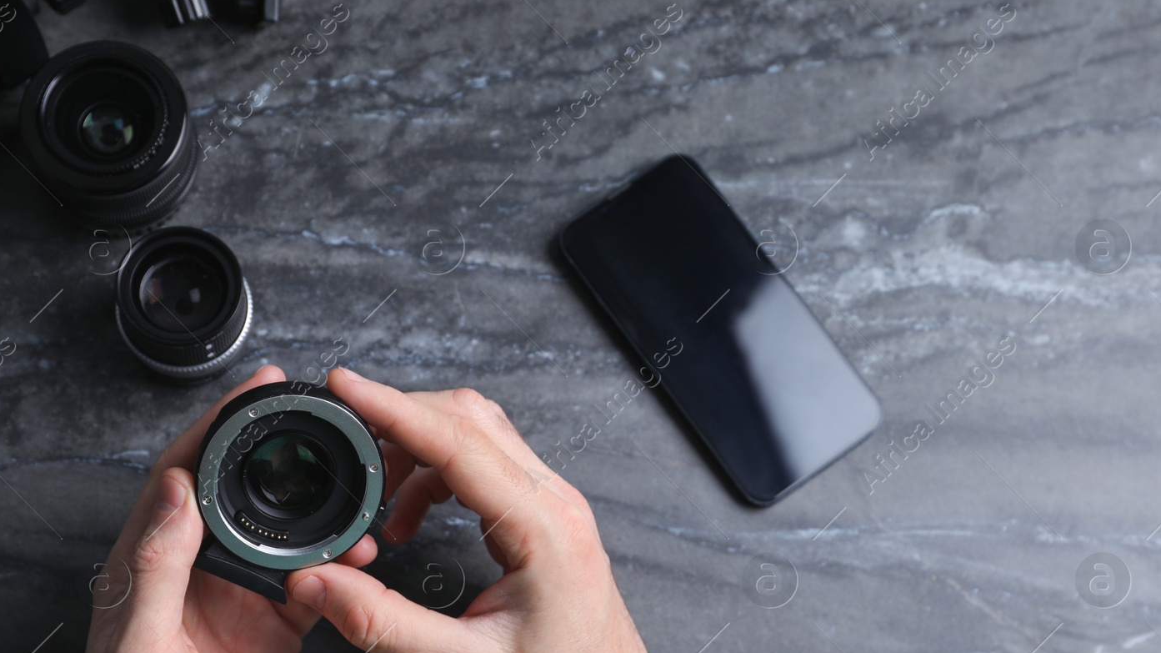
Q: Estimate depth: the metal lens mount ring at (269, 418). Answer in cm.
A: 41.5 centimeters.
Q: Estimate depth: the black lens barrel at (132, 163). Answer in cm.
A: 46.8 centimeters.
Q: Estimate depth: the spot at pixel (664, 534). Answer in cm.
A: 52.9 centimeters.
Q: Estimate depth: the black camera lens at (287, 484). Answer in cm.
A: 43.7 centimeters.
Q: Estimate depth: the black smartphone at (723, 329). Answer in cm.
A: 53.1 centimeters.
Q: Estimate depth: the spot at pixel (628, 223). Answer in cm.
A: 53.0 centimeters.
